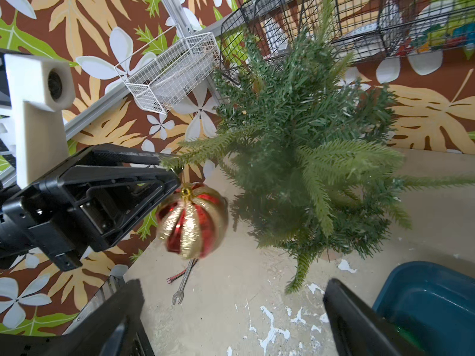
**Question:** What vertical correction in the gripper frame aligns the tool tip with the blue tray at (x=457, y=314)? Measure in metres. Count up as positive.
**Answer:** -0.202

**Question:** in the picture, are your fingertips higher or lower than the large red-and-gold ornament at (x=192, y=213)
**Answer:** lower

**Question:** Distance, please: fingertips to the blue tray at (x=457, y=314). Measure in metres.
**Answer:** 0.395

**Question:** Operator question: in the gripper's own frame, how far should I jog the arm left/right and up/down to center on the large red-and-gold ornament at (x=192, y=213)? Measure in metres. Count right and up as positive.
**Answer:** [-0.038, -0.023]

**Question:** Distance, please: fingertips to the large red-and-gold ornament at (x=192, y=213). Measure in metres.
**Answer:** 0.100

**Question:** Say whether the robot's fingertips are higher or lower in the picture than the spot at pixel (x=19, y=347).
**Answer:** higher

